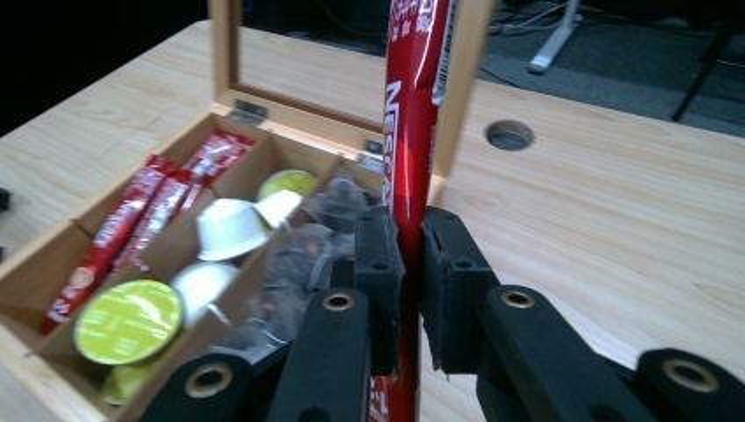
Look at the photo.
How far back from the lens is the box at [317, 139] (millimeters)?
300 mm
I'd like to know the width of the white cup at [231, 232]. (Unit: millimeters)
44 mm
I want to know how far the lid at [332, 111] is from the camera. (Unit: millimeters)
300 mm
